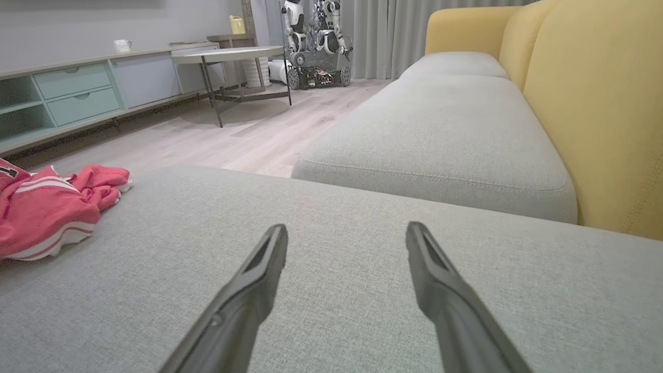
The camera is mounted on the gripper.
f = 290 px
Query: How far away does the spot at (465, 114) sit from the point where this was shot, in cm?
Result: 74.3 cm
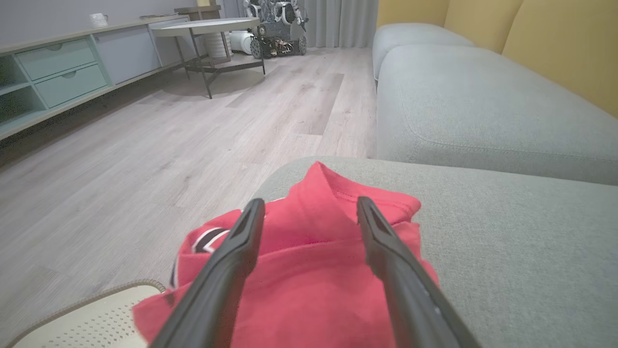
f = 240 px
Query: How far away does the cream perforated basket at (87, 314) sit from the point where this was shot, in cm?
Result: 44.4 cm
